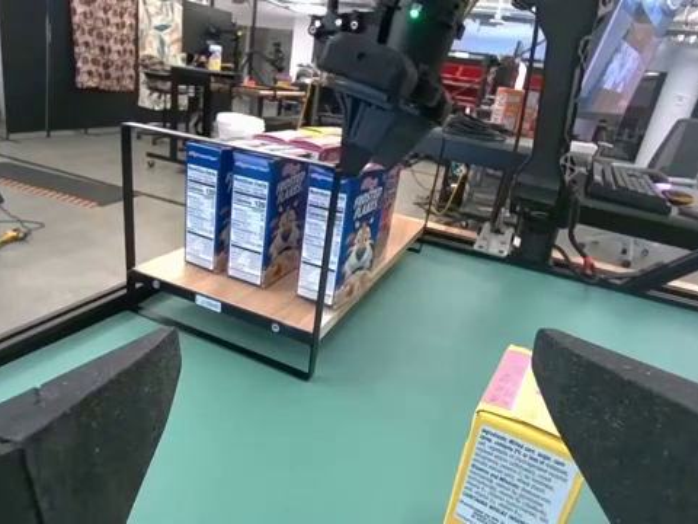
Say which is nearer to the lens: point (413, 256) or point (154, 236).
point (413, 256)
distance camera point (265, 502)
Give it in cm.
26.9
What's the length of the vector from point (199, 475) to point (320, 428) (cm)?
9.1
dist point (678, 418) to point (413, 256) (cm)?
62.6
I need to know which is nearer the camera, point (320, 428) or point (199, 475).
point (199, 475)
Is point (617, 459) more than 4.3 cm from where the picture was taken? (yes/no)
yes
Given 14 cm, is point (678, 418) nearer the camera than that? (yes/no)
yes
